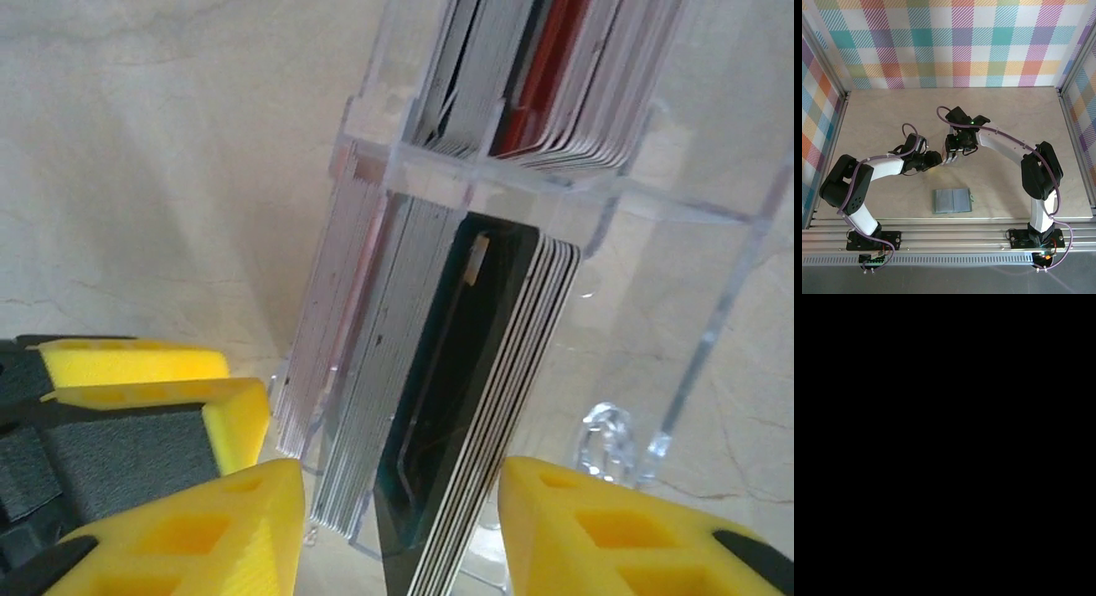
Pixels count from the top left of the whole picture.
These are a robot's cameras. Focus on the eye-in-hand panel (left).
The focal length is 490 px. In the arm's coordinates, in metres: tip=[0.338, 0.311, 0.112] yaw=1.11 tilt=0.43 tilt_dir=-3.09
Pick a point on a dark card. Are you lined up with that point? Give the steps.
Dark card: pixel (459, 411)
Where the gripper would land: (412, 455)
Offset right in the picture ≈ 0.011 m
Offset up in the picture ≈ 0.012 m
Picture right, in the arm's axes = (cos(yaw), sin(yaw)) = (cos(1.11), sin(1.11)) = (0.445, 0.896)
Picture up, in the arm's axes = (-sin(yaw), cos(yaw)) = (-0.896, 0.445)
Move = offset right × picture right + offset up × picture up = 0.011 × (0.445, 0.896) + 0.012 × (-0.896, 0.445) = (-0.006, 0.015) m
Goal = tip + move = (0.338, 0.311) + (-0.006, 0.015) = (0.332, 0.326) m
Length of the move = √((-0.006)² + 0.015²) = 0.016 m
Lined up (within 0.02 m)? 0.016 < 0.02, so yes
